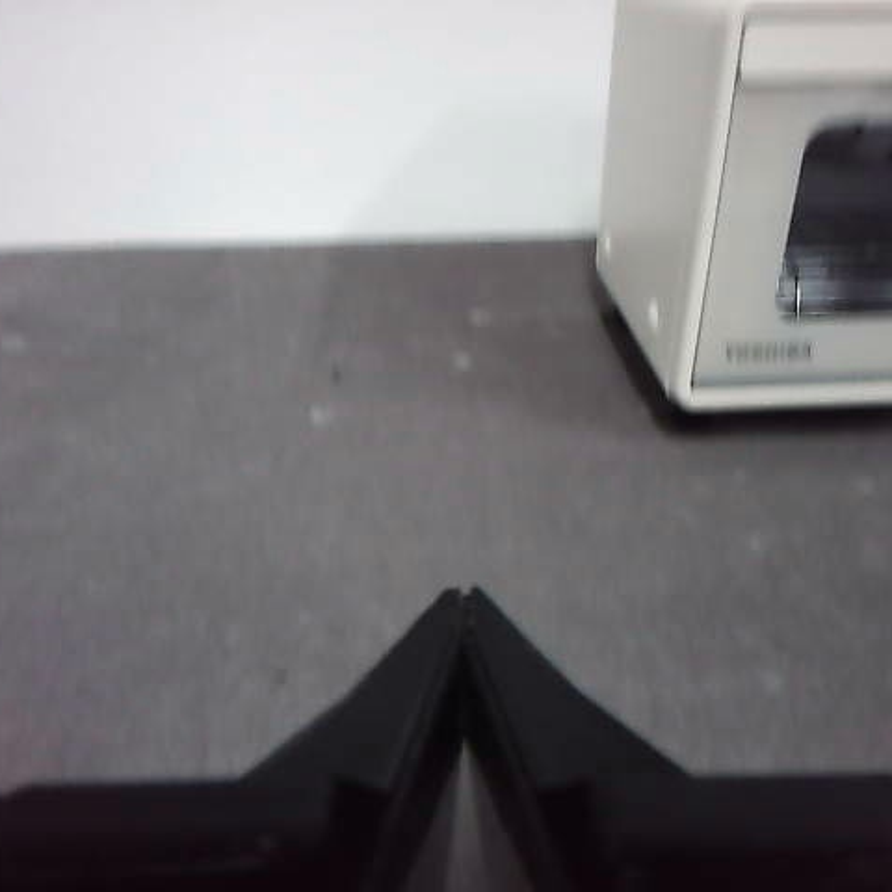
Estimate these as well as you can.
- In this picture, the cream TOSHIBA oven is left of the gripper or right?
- right
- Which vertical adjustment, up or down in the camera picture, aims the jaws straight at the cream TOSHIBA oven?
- up
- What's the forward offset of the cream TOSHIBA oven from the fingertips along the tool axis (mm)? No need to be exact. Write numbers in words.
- two hundred sixty-six millimetres
